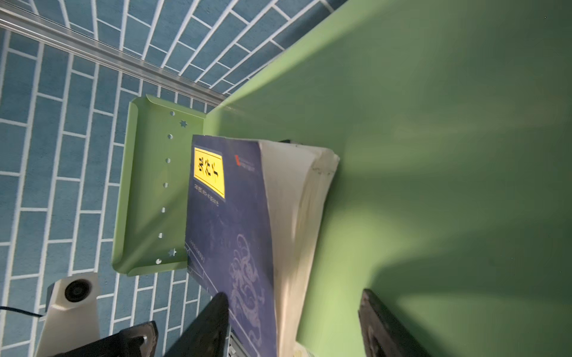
Aligning with the book. Lateral correction? Vertical correction?
1.6 centimeters left / 3.9 centimeters up
How far must you still advance to be level with the book?
3.8 centimeters
